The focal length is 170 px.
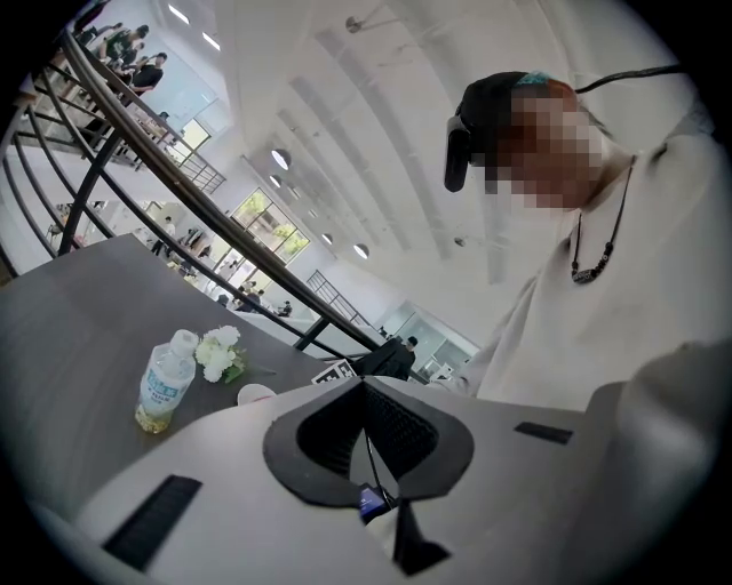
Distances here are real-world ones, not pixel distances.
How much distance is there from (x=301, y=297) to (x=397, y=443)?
72.3 cm

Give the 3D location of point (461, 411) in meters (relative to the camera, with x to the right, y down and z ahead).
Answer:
(0.042, 0.052, 0.060)

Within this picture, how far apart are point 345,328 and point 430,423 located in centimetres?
89.8

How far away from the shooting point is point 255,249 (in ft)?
1.939

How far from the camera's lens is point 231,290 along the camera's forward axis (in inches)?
24.70

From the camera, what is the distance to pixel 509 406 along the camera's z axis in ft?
0.183

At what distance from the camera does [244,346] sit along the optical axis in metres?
0.513

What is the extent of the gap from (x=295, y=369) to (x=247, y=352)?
0.757 feet

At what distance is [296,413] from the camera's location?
64 millimetres

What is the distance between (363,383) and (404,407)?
0.110 feet

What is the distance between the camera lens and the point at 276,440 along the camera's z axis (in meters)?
0.046

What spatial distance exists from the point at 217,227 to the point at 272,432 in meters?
0.741

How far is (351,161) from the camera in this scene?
9.856ft

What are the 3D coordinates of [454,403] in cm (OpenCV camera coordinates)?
(4.2, 5.3, 6.8)

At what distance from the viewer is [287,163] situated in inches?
100.44

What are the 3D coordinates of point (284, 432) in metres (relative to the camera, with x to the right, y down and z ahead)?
(-0.030, 0.053, 0.051)

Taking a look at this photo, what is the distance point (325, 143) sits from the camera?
2.854m

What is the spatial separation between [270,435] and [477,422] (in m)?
0.079
